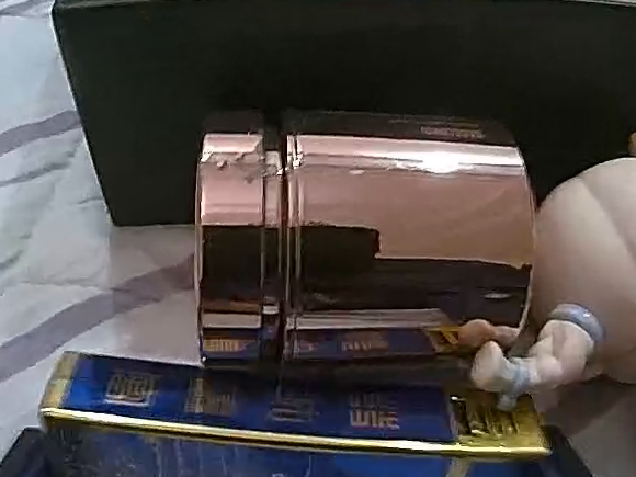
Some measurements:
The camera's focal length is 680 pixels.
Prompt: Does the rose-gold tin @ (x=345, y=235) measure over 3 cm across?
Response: Yes.

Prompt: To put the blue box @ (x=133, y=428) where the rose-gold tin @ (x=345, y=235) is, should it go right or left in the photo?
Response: Right.

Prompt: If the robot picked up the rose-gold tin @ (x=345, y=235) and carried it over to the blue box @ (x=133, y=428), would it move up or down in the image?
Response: Down.

